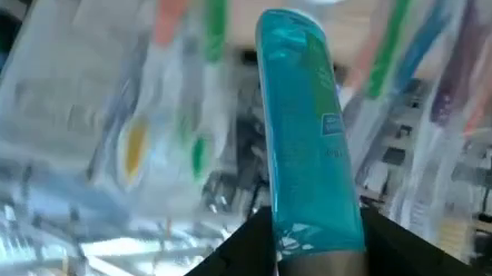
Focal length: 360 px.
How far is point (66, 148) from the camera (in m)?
0.36
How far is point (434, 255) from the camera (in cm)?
7.3
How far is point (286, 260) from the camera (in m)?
0.08
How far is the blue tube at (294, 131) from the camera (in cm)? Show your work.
True size ≈ 1.9 cm
Edge pixels: (266, 134), (343, 127)
Apparent size = √((343 - 266)² + (134 - 127)²) = 77 px
Distance = focal length × true size / apparent size = 360 × 1.9 / 77 = 8.9 cm
